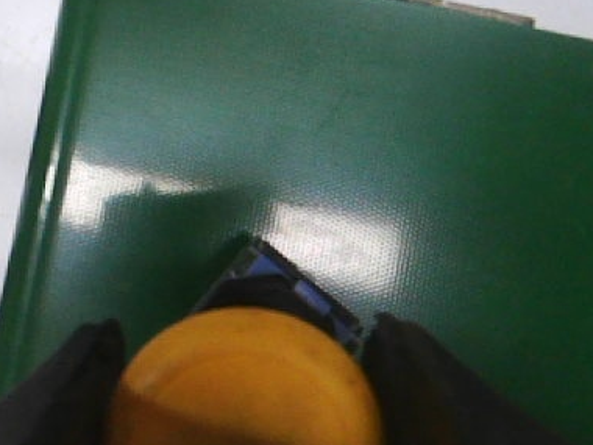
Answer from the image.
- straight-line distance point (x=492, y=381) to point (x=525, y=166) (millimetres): 52
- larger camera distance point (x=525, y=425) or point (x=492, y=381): point (x=492, y=381)
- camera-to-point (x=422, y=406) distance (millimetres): 103
